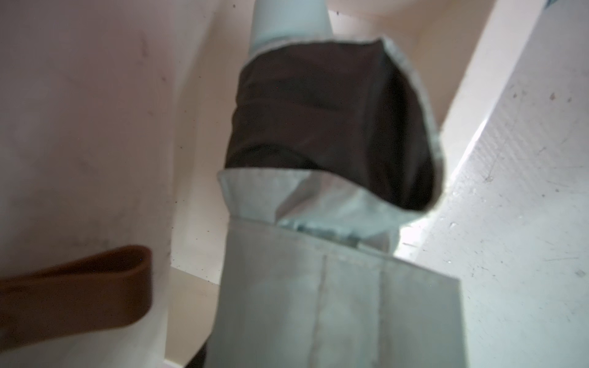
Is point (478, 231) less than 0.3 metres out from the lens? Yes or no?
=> Yes.
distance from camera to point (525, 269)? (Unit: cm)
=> It's 16.1 centimetres away.
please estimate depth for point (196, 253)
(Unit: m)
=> Its depth is about 0.211 metres.
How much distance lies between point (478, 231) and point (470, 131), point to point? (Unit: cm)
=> It's about 12.6 centimetres.
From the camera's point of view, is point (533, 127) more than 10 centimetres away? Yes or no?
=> Yes.
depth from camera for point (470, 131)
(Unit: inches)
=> It's 3.0 inches away.
